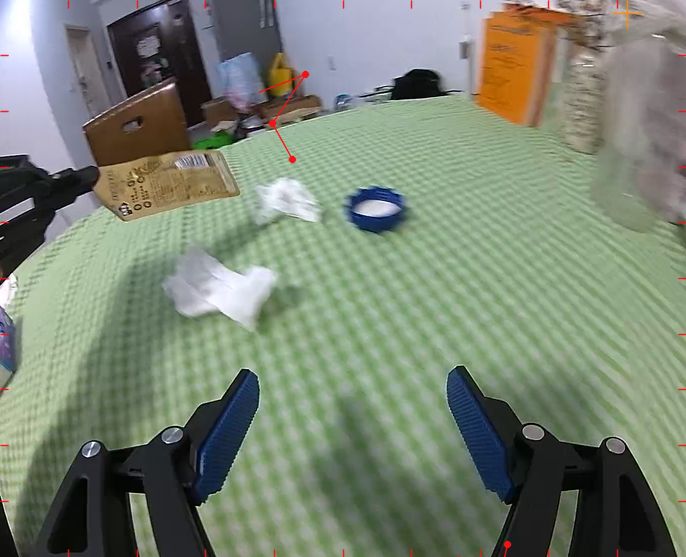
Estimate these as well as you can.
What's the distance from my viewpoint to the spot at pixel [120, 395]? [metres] In camera coordinates, the spot at pixel [120, 395] has a depth of 0.186 metres.
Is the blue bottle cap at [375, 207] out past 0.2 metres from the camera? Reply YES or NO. YES
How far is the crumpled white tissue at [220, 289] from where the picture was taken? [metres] In camera coordinates, the crumpled white tissue at [220, 289] has a depth of 0.236 metres.
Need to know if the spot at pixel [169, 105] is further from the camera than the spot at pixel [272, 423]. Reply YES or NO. YES
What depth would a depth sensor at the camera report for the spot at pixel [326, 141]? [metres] From the lens, the spot at pixel [326, 141] is about 0.443 metres away.
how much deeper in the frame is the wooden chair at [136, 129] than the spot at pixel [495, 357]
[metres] Relative to the spot at pixel [495, 357], the wooden chair at [136, 129] is further back by 0.658 metres.
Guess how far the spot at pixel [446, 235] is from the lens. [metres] Relative to the camera, the spot at pixel [446, 235] sits at a depth of 0.259 metres.
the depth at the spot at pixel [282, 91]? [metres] In camera coordinates, the spot at pixel [282, 91] has a depth of 2.202 metres.
